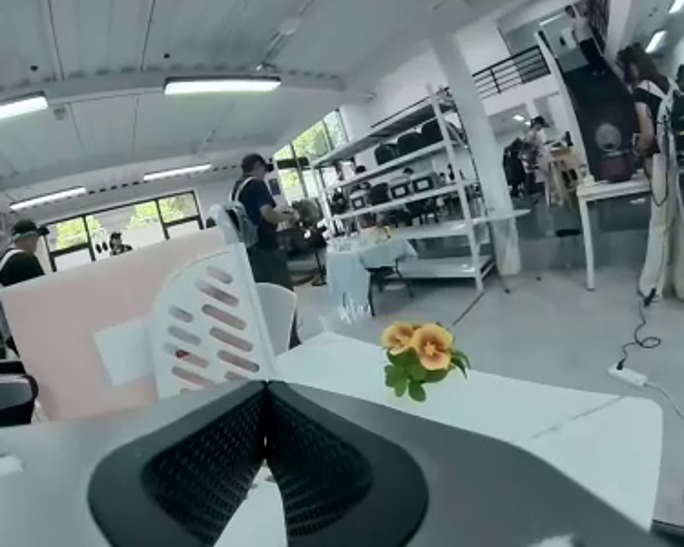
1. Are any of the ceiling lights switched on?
Yes, they are on
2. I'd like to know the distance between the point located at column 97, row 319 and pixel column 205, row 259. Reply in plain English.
About 0.12 m apart.
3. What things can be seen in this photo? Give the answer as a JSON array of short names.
["orange flowers with green leaves", "white table", "white chair back with slots", "pink panel", "metal shelves", "people", "ceiling lights", "windows", "power strip", "table with a light blue cloth", "black gripper fingers"]
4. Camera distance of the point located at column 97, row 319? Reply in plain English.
Estimated at 0.19 m.
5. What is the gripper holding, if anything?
Nothing
